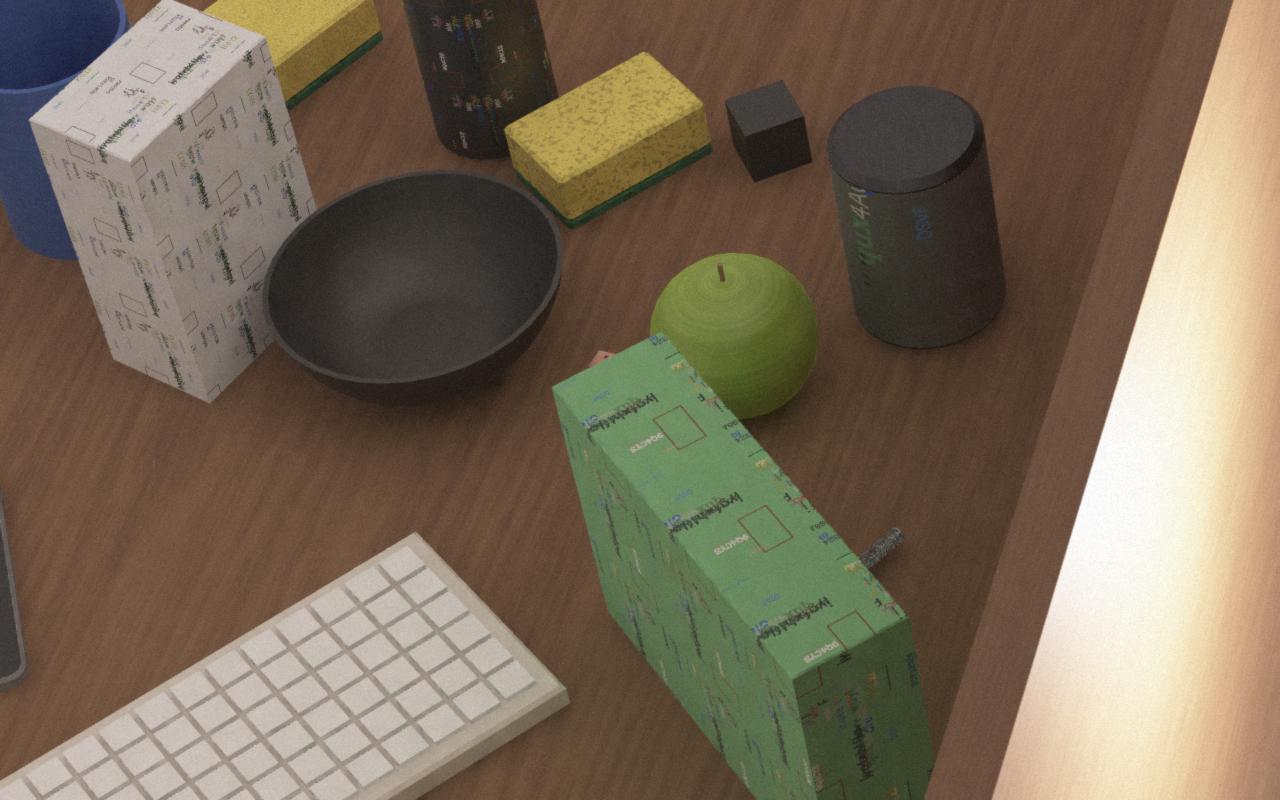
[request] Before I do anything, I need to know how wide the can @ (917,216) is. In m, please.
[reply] 0.07 metres
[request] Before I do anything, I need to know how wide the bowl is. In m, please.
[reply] 0.15 metres
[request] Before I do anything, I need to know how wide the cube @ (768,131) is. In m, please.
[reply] 0.04 metres
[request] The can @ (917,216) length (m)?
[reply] 0.13 metres
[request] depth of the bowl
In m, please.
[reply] 2.09 metres
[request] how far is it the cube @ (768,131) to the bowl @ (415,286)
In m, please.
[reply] 0.19 metres
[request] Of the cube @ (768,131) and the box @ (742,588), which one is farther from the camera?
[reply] the cube
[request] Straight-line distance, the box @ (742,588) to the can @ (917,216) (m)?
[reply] 0.29 metres
